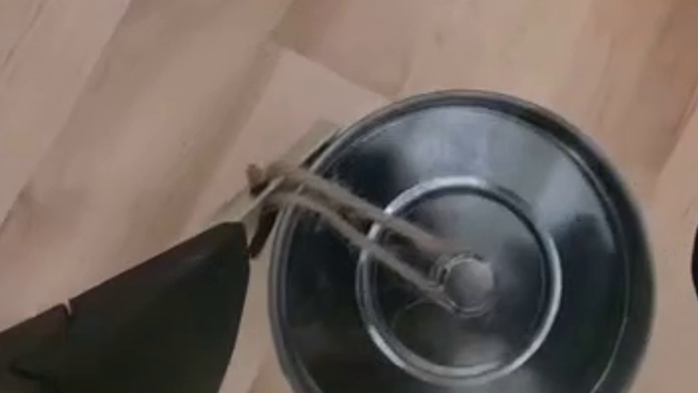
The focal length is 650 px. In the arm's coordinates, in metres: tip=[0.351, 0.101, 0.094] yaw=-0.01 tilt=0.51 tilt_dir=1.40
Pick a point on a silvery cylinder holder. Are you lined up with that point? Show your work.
Silvery cylinder holder: at (459, 282)
Where the gripper would land: (460, 246)
Error right in the image: about 0.000 m
Error up in the image: about -0.007 m
Image right, in the arm's axes = (cos(yaw), sin(yaw)) = (cos(-0.01), sin(-0.01)) = (1.000, -0.010)
Image up, in the arm's axes = (-sin(yaw), cos(yaw)) = (0.010, 1.000)
Move = error right * image right + error up * image up = 0.000 * (1.000, -0.010) + (-0.007) * (0.010, 1.000) = (0.000, -0.007) m
Goal = tip + move = (0.351, 0.101) + (0.000, -0.007) = (0.351, 0.094) m
Distance to move = sqrt(0.000^2 + (-0.007)^2) = 0.007 m
Lined up (within 0.02 m)? 0.007 < 0.02, so yes
